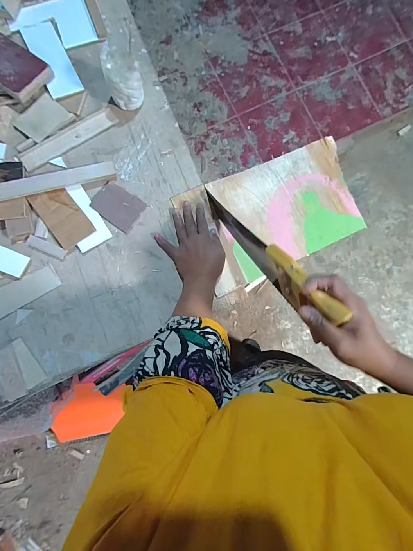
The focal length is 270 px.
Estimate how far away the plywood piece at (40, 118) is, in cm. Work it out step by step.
Opposite edges: (25, 135), (60, 104)
Physical size ≈ 9.3 cm
Size in pixels = √((60 − 25)² + (135 − 104)²) = 47 px
Depth = focal length × physical size / size in pixels = 270 × 9.3 / 47 = 53.4 cm
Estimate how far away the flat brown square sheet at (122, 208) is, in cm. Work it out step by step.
Opposite edges: (97, 191), (137, 220)
Physical size ≈ 9.8 cm
Size in pixels = √((137 − 97)² + (220 − 191)²) = 49 px
Depth = focal length × physical size / size in pixels = 270 × 9.8 / 49 = 54.0 cm
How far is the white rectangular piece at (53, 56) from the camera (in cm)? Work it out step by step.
Opposite edges: (34, 24), (69, 96)
Physical size ≈ 16.3 cm
Size in pixels = √((69 − 34)² + (96 − 24)²) = 80 px
Depth = focal length × physical size / size in pixels = 270 × 16.3 / 80 = 55.0 cm
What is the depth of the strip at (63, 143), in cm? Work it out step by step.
Opposite edges: (22, 165), (114, 113)
Physical size ≈ 21.1 cm
Size in pixels = √((114 − 22)² + (165 − 113)²) = 106 px
Depth = focal length × physical size / size in pixels = 270 × 21.1 / 106 = 53.7 cm
